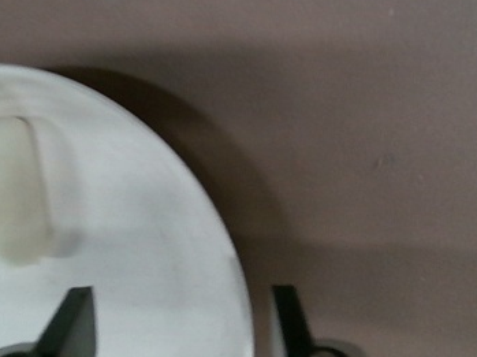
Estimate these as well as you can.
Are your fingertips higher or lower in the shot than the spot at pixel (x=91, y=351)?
In the shot, the fingertips appear higher than the spot at pixel (x=91, y=351).

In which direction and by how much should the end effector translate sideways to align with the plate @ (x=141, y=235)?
That's 0.018 m left.

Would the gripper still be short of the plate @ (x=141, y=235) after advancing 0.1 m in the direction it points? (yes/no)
no

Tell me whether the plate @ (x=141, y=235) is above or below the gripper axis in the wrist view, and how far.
A correction of 0.010 m up.

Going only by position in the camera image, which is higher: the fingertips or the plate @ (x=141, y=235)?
In the camera image, the plate @ (x=141, y=235) appears higher than the fingertips.

